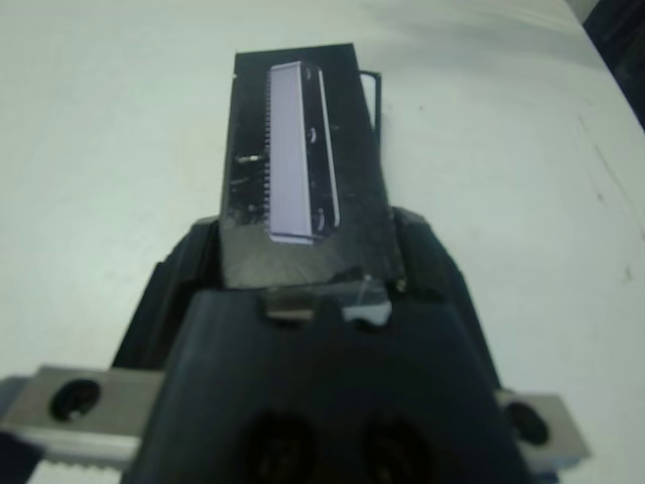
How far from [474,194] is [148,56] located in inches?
8.25

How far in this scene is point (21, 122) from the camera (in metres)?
0.151

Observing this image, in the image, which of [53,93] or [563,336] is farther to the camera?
[53,93]

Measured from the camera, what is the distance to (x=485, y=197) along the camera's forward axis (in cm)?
15.9

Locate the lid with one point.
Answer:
(303, 171)

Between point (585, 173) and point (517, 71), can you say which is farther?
point (517, 71)

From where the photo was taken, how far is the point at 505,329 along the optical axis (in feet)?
0.413

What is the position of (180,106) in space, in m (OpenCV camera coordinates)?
(-0.071, -0.077, 0.167)

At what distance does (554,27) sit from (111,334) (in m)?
0.405

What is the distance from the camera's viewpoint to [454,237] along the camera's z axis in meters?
0.145

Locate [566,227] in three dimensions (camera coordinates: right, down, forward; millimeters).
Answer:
(137, -9, 155)

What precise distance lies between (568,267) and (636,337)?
4.2cm

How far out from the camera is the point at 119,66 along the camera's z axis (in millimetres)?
177

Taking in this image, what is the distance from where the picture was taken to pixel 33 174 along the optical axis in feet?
0.451

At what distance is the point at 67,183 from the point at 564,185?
26.2cm

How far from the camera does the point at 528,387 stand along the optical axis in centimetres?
11.6

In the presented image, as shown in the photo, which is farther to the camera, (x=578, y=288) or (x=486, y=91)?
(x=486, y=91)

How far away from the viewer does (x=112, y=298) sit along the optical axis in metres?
0.116
